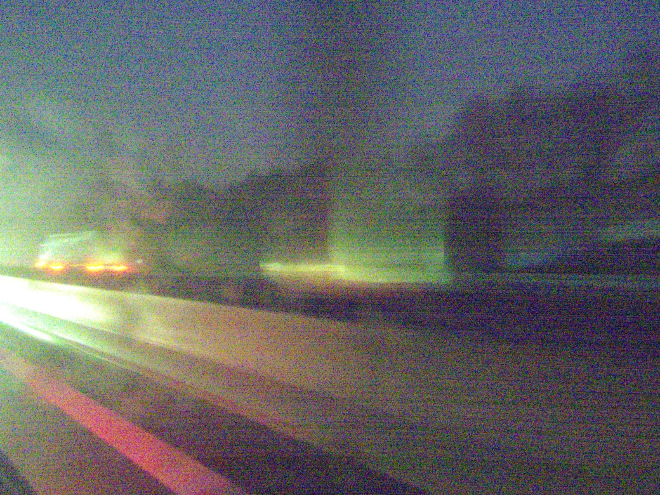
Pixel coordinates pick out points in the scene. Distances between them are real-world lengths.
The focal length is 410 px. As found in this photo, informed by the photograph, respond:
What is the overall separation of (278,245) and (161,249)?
22534mm

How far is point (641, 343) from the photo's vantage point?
151 inches

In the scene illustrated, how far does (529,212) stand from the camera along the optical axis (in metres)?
26.8

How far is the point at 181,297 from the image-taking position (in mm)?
8713

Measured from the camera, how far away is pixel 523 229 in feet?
88.2

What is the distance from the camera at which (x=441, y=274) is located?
1057 inches

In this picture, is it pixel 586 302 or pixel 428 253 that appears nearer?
pixel 586 302

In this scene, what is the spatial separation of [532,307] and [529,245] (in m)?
24.7

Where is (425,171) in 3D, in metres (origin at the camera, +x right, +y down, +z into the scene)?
(7.71, -5.97, 33.48)

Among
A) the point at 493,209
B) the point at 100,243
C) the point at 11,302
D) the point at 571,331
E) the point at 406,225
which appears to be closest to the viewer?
the point at 571,331

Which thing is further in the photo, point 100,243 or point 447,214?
point 100,243

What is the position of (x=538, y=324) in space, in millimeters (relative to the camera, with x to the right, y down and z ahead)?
(2082, 740, 4186)

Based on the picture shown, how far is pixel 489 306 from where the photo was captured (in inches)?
184

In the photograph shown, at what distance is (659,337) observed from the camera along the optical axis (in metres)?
3.71

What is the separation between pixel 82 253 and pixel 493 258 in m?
36.4

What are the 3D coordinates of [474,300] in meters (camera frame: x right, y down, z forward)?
(1.66, 0.59, 4.82)

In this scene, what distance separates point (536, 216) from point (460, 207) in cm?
465

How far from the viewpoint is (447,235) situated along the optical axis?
1144 inches

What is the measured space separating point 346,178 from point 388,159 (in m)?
0.58

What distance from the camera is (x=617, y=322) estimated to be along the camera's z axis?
394 cm

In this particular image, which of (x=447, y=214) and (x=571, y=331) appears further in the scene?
(x=447, y=214)

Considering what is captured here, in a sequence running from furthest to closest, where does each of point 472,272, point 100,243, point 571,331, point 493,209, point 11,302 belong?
point 100,243
point 493,209
point 472,272
point 11,302
point 571,331

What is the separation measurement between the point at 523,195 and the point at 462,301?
2909 cm
